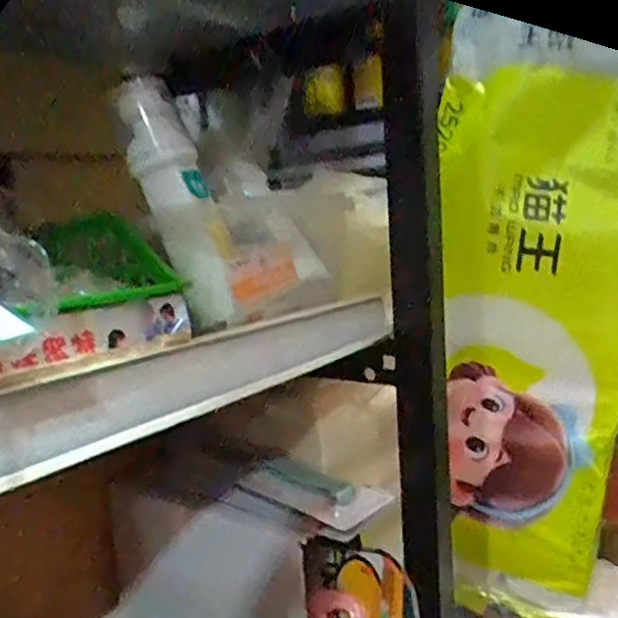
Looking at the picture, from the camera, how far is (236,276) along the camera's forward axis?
1.225 feet

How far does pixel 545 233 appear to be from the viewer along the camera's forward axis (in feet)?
1.94

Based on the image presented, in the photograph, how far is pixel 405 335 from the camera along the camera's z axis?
1.614ft

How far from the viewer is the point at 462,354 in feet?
2.11

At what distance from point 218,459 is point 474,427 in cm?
25.9

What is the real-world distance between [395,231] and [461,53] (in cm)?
36.5

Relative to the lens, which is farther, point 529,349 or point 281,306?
point 529,349

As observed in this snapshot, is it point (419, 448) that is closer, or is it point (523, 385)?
point (419, 448)

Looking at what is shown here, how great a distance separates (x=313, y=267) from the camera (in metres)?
0.45

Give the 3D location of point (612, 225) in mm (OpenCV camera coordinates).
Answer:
(283, -78, 595)

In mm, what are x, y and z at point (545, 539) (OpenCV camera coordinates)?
(235, 228, 634)

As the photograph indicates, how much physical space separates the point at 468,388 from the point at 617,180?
10.15 inches

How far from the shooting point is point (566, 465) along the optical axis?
62.3 cm

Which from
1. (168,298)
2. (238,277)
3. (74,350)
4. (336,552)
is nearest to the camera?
(74,350)

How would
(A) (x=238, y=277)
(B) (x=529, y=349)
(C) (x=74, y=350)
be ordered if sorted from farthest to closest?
(B) (x=529, y=349), (A) (x=238, y=277), (C) (x=74, y=350)

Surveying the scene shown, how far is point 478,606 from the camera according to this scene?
2.209 feet

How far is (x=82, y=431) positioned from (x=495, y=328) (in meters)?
0.43

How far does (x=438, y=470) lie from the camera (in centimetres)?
53.3

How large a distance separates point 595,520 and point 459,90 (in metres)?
0.43

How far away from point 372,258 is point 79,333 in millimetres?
353

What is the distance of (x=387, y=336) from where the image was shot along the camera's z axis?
1.588 feet

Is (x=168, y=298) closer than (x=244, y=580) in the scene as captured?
Yes

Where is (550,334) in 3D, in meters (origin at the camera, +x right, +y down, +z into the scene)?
(0.230, 0.024, 0.609)
